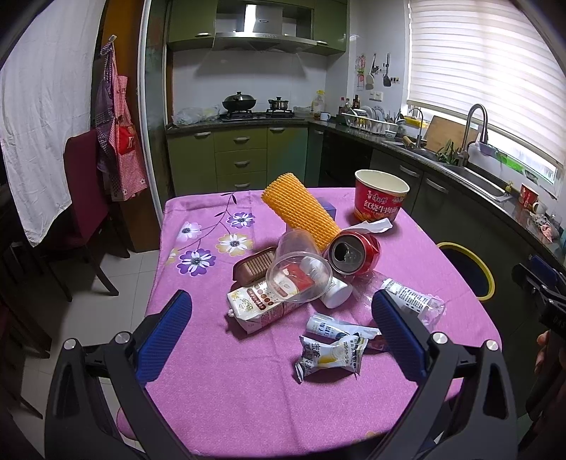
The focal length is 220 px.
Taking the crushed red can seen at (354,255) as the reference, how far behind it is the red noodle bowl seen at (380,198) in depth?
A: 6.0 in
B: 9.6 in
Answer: A
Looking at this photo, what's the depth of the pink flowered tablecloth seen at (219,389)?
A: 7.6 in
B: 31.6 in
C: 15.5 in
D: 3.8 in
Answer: A
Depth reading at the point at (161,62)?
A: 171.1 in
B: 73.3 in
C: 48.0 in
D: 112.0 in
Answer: C
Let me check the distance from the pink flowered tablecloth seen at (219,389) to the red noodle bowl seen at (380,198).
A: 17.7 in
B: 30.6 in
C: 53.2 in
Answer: A
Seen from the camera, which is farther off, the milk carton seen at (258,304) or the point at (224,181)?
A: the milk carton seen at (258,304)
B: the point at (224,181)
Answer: B
